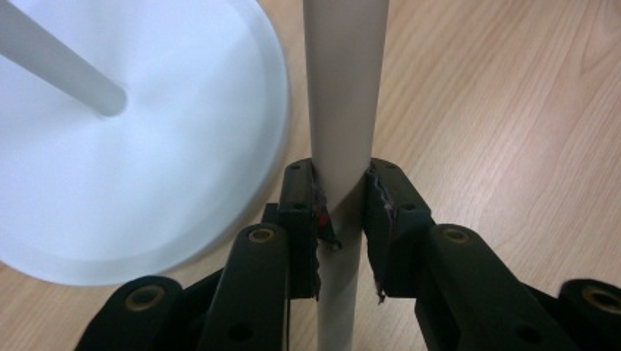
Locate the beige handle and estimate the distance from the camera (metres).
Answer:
[344,95], 0.075 metres

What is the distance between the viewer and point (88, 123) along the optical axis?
186 millimetres

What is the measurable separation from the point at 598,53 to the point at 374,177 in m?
0.19

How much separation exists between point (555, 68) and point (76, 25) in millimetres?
292

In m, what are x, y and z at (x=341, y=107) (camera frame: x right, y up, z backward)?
(0.008, 0.017, -0.077)

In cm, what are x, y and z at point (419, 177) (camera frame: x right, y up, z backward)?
(6.1, -0.1, -17.8)

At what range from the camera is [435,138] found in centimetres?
18.1

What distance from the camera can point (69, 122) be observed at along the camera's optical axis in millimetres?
186

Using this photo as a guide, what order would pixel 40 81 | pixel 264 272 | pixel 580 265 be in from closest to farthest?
pixel 264 272 → pixel 580 265 → pixel 40 81

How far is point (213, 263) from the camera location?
0.18m

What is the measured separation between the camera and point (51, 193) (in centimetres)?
17.9

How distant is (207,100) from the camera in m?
0.18

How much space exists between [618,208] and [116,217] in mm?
272

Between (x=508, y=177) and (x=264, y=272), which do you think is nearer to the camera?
(x=264, y=272)

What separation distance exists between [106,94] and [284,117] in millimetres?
98

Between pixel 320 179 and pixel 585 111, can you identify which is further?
pixel 585 111

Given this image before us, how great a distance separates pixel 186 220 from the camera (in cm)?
17.2

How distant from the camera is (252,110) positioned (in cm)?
18.1
